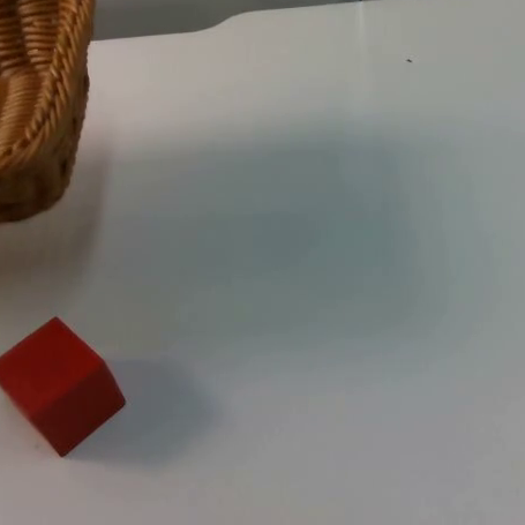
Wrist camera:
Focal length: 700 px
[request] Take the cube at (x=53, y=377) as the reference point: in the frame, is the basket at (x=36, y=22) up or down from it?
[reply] up
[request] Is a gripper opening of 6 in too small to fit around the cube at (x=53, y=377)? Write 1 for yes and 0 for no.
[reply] 0
